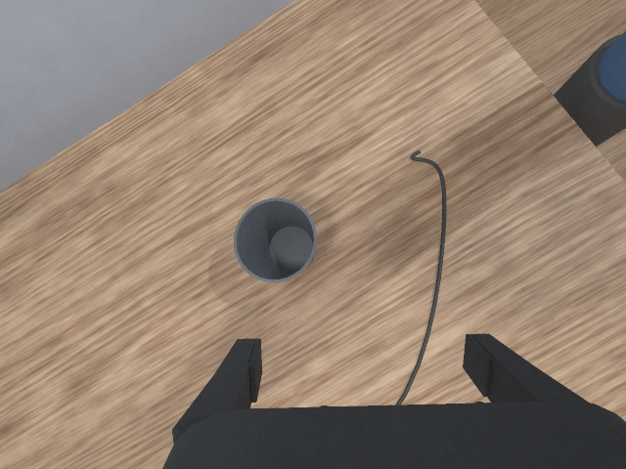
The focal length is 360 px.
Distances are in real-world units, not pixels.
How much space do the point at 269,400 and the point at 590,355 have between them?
33.9 cm

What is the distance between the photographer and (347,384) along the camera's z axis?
40.0cm

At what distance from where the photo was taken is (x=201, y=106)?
0.48m

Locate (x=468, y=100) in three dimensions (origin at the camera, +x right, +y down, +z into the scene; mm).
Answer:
(182, -158, 426)

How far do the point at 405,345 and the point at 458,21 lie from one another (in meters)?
0.39

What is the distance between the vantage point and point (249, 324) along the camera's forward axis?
42.6 cm

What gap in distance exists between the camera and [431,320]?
39.3 centimetres

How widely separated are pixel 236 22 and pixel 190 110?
0.784 ft

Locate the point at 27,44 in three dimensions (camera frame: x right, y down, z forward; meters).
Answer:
(-0.372, -0.248, 0.474)

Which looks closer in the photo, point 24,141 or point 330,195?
point 330,195

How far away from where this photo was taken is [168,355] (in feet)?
1.43

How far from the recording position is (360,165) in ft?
1.42

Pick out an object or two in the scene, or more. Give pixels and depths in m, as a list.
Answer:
- cup [275,240]: 0.432 m

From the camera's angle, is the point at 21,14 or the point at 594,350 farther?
the point at 21,14

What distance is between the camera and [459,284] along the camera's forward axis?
1.305ft

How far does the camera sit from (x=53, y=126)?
607mm

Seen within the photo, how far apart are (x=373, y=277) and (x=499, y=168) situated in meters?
0.19

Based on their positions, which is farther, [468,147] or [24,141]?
[24,141]
